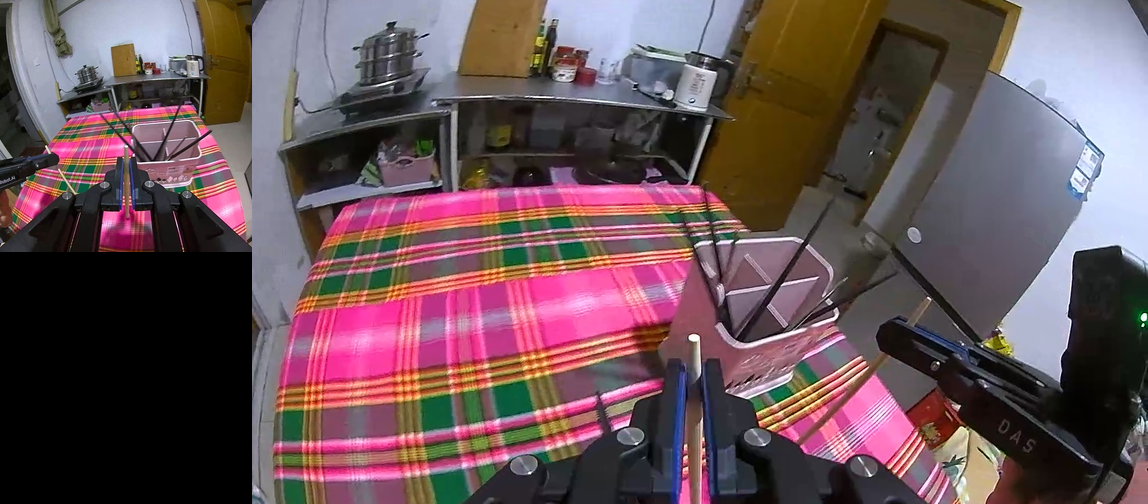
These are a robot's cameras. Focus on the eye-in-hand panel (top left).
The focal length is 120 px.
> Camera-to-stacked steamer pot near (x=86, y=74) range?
131.7 cm
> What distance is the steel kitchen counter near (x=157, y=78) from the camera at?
116.3 cm
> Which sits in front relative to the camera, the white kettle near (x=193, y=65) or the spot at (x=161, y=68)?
the white kettle near (x=193, y=65)
